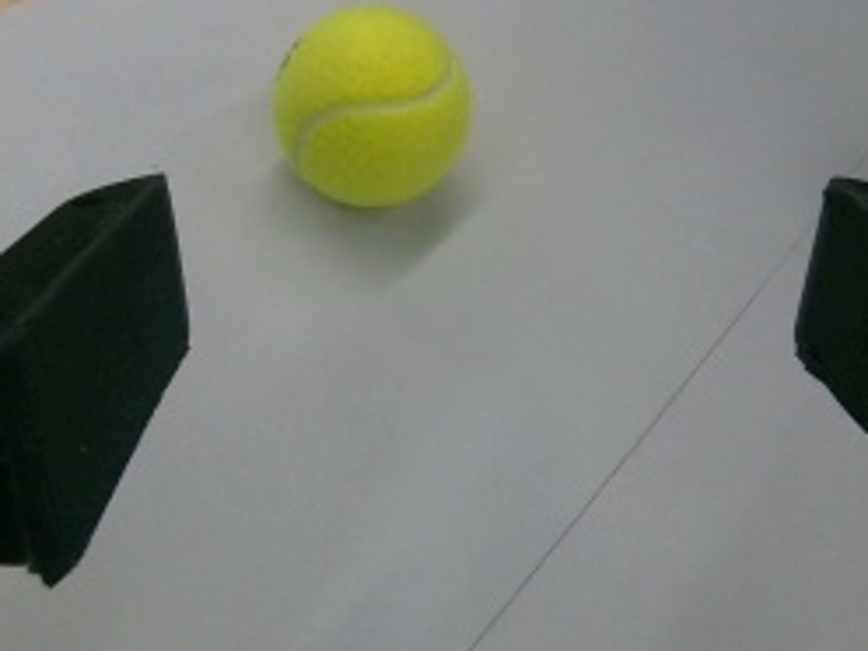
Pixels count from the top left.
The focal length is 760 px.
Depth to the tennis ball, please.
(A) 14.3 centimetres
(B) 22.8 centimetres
(B)
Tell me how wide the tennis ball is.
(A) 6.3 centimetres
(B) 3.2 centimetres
(A)
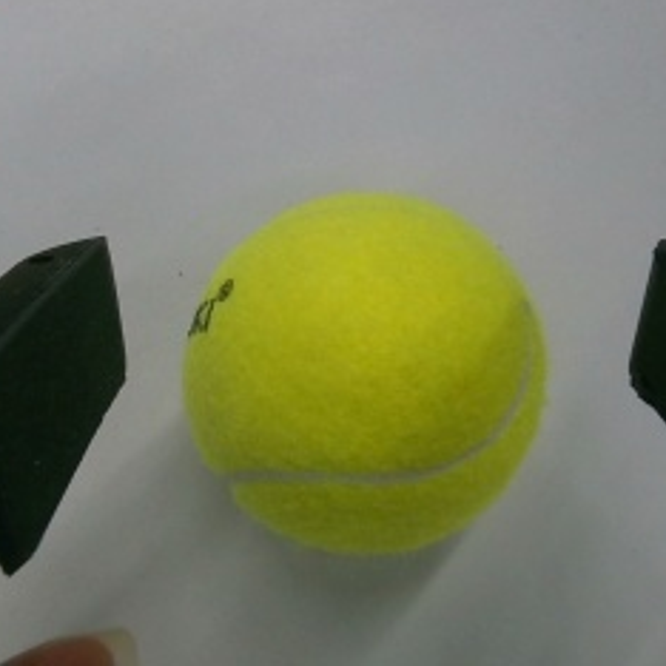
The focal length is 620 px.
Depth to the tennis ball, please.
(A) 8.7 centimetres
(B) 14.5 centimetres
(A)
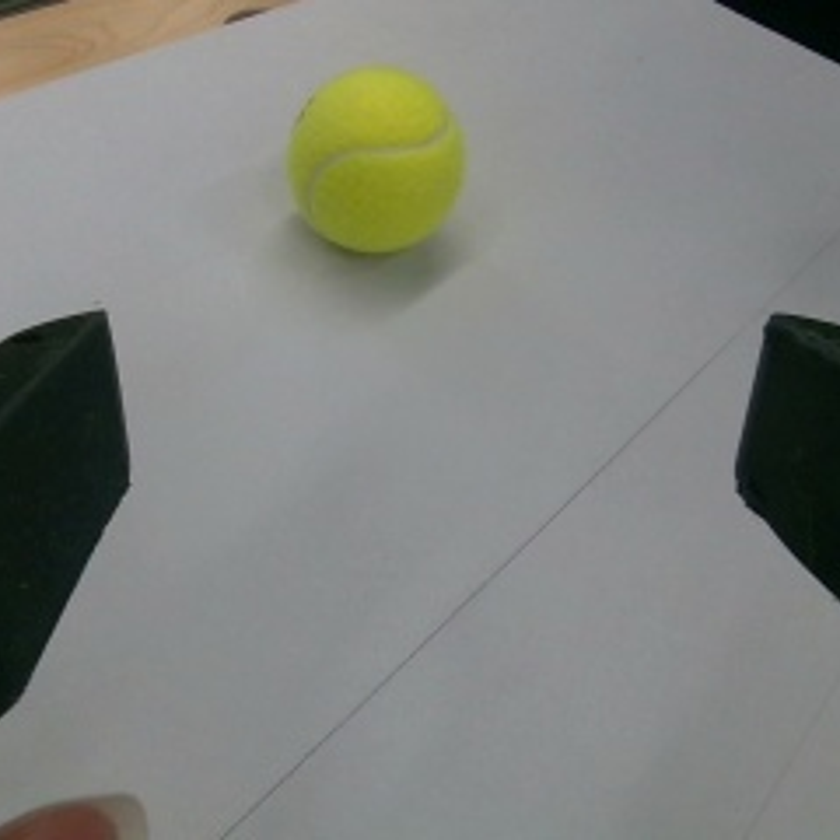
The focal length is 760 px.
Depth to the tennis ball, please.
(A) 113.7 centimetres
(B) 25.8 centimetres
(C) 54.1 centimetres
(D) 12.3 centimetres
(B)
